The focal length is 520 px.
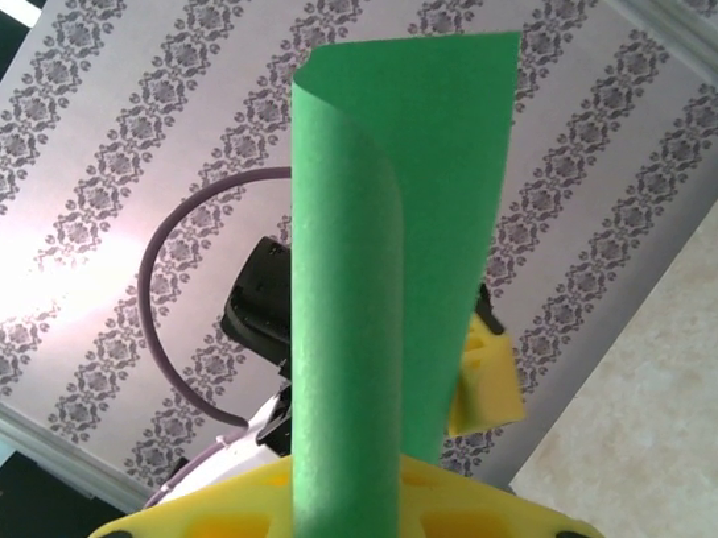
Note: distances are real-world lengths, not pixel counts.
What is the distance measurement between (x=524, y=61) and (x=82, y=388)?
852 millimetres

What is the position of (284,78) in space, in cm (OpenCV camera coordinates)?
(-11.1, -28.3, 77.1)

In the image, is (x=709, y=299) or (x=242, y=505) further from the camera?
(x=709, y=299)

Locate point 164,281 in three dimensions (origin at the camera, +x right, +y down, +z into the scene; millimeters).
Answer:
(-304, 20, 800)

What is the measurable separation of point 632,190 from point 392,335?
0.841m

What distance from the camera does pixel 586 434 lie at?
0.704 meters

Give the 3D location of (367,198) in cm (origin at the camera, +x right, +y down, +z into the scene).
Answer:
(0.1, -0.8, 6.2)

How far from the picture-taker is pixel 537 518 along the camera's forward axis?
0.216 feet

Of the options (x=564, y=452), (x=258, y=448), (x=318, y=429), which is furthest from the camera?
(x=564, y=452)

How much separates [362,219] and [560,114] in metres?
0.808

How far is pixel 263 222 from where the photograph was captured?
0.791 meters

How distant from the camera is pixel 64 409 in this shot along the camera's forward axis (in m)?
0.820

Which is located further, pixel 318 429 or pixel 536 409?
pixel 536 409

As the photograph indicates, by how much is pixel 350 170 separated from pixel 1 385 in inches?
38.22

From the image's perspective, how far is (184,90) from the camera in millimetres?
770

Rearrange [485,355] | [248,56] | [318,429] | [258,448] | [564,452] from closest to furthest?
[318,429] → [485,355] → [258,448] → [564,452] → [248,56]

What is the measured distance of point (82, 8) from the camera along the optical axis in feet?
2.489

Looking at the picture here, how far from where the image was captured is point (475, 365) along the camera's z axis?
0.198 m

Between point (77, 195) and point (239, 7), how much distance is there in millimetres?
375

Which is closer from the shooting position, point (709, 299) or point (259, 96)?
point (709, 299)

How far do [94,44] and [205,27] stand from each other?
0.554 feet

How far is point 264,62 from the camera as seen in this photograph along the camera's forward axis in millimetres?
769

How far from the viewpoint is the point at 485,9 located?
76.7 centimetres
